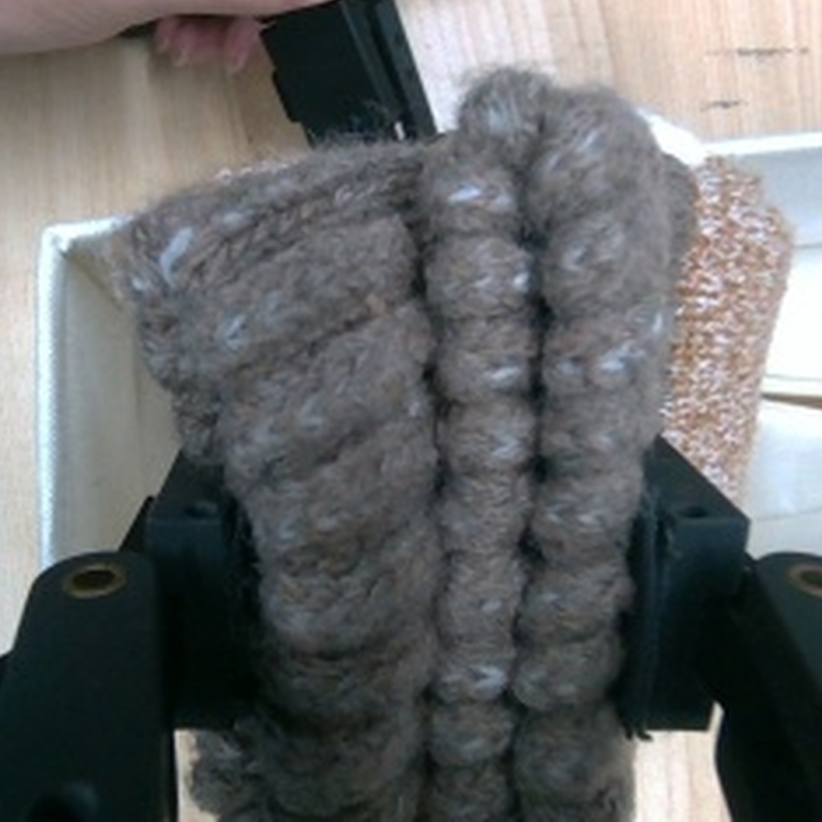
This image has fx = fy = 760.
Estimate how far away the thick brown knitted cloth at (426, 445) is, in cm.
8.1
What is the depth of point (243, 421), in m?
0.076
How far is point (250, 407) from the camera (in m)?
0.076
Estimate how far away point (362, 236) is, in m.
0.079
